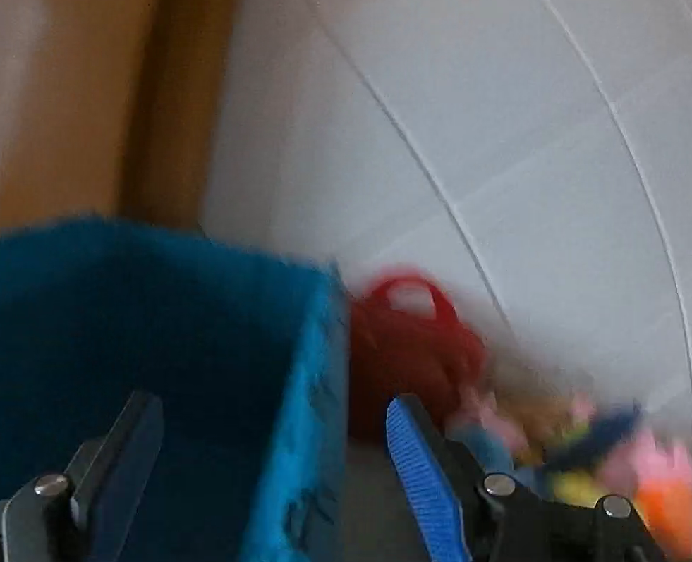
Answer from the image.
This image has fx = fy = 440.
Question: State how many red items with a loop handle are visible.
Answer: There is one red item with a loop handle.

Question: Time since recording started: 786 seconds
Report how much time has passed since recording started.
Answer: 786 seconds

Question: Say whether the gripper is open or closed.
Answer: The gripper is open.

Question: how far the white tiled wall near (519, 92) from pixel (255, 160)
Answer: Approx. 51.9 centimetres

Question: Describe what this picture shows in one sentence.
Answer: A blurry wrist-camera view shows a gripper by an open blue container, with a red item with a handle and a pile of colorful objects near a white tiled surface.

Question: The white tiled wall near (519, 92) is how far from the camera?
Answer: Approx. 72.1 centimetres

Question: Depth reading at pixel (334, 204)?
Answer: Approx. 77.4 centimetres

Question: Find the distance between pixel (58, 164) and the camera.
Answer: Approx. 60.6 centimetres

